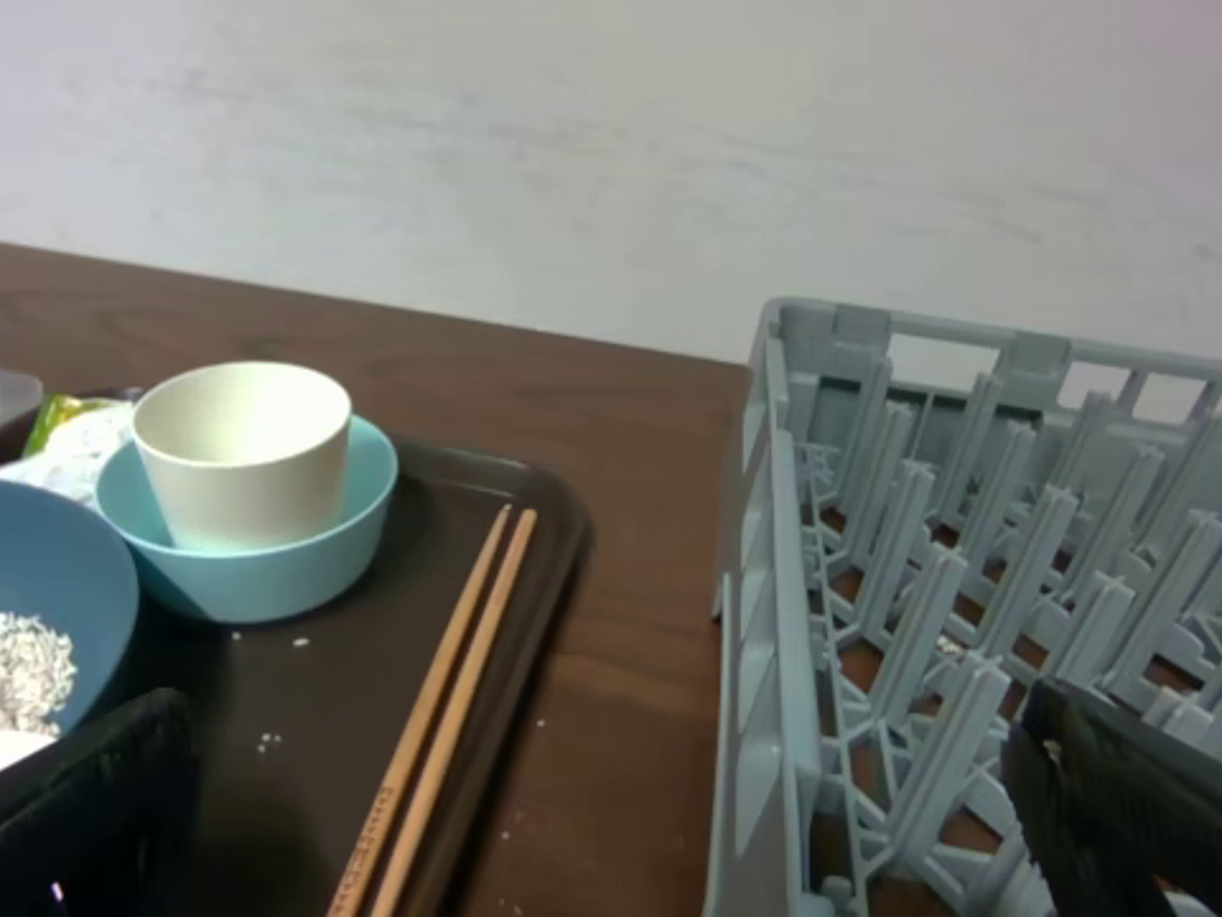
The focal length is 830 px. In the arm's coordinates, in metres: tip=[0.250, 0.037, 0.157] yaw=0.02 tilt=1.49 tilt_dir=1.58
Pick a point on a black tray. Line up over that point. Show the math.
Black tray: pixel (324, 691)
Going straight down, the gripper lands: below the picture
Offset right in the picture ≈ -0.088 m
Offset up in the picture ≈ 0.159 m
Picture right, in the arm's axes = (cos(yaw), sin(yaw)) = (cos(0.02), sin(0.02)) = (1.000, 0.020)
Picture up, in the arm's axes = (-sin(yaw), cos(yaw)) = (-0.020, 1.000)
Move = offset right × picture right + offset up × picture up = -0.088 × (1.000, 0.020) + 0.159 × (-0.020, 1.000) = (-0.091, 0.157) m
Target = tip + move = (0.250, 0.037) + (-0.091, 0.157) = (0.159, 0.194) m
Distance to move = √((-0.091)² + 0.157²) = 0.181 m
Lined up before moving (within 0.02 m)? 0.181 ≥ 0.02, so no
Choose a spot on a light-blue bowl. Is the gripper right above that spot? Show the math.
Light-blue bowl: pixel (250, 587)
Going straight down, the gripper lands: below the picture
Offset right in the picture ≈ -0.117 m
Offset up in the picture ≈ 0.173 m
Picture right, in the arm's axes = (cos(yaw), sin(yaw)) = (cos(0.02), sin(0.02)) = (1.000, 0.020)
Picture up, in the arm's axes = (-sin(yaw), cos(yaw)) = (-0.020, 1.000)
Move = offset right × picture right + offset up × picture up = -0.117 × (1.000, 0.020) + 0.173 × (-0.020, 1.000) = (-0.120, 0.171) m
Target = tip + move = (0.250, 0.037) + (-0.120, 0.171) = (0.130, 0.208) m
Distance to move = √((-0.120)² + 0.171²) = 0.209 m
Lined up (within 0.02 m)? 0.209 ≥ 0.02, so no
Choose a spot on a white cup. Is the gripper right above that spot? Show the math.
White cup: pixel (245, 421)
Going straight down, the gripper lands: below the picture
Offset right in the picture ≈ -0.132 m
Offset up in the picture ≈ 0.228 m
Picture right, in the arm's axes = (cos(yaw), sin(yaw)) = (cos(0.02), sin(0.02)) = (1.000, 0.020)
Picture up, in the arm's axes = (-sin(yaw), cos(yaw)) = (-0.020, 1.000)
Move = offset right × picture right + offset up × picture up = -0.132 × (1.000, 0.020) + 0.228 × (-0.020, 1.000) = (-0.137, 0.225) m
Target = tip + move = (0.250, 0.037) + (-0.137, 0.225) = (0.113, 0.262) m
Distance to move = √((-0.137)² + 0.225²) = 0.263 m
Lined up (within 0.02 m)? 0.263 ≥ 0.02, so no
